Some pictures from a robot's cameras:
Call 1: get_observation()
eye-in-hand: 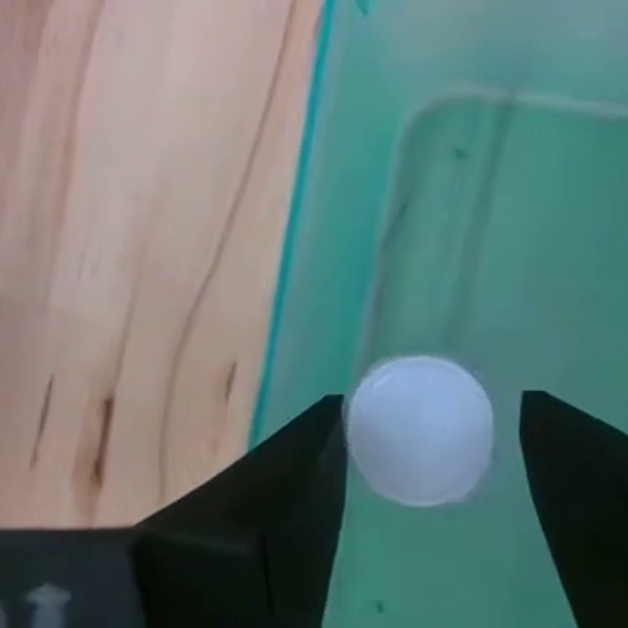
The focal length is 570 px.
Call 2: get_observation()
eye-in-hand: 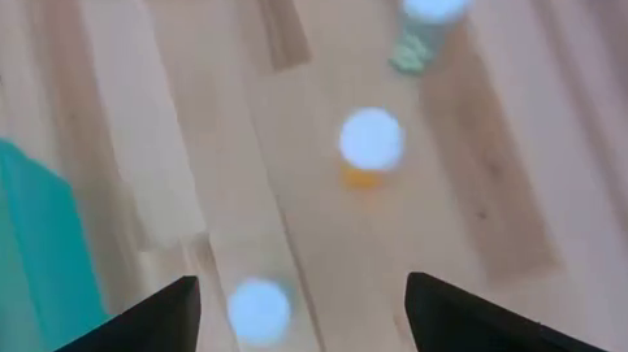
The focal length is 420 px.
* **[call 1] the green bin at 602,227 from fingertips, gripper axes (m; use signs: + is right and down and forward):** (+0.053, -0.026, +0.061)
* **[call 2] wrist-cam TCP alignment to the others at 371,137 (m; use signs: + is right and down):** (+0.036, -0.027)
